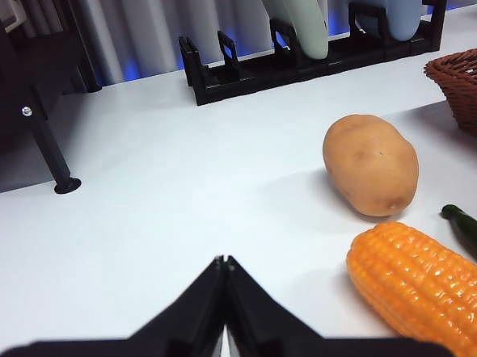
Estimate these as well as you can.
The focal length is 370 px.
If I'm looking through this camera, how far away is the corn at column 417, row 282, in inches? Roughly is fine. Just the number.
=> 7
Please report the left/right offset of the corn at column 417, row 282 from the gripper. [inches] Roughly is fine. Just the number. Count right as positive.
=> +4
